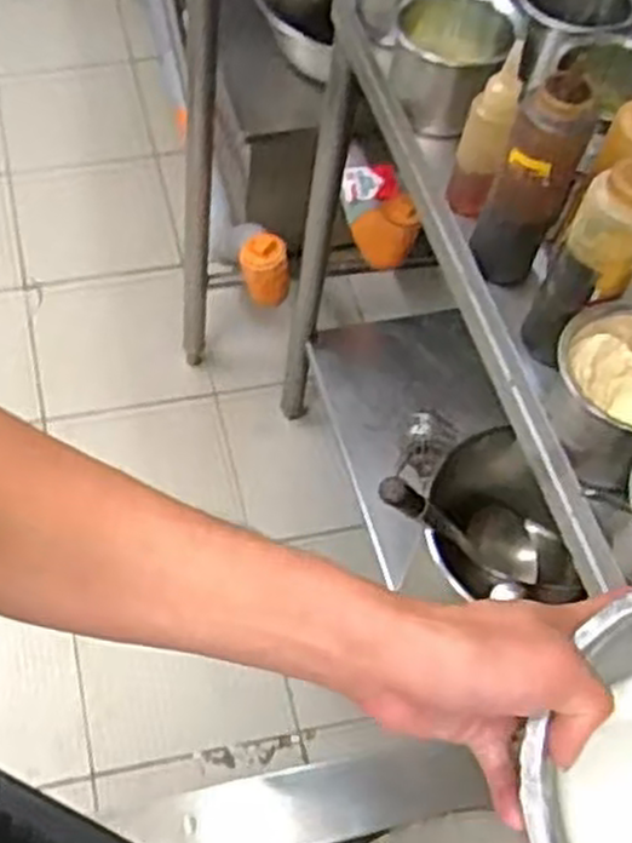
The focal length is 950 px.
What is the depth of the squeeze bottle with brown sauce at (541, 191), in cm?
73.6
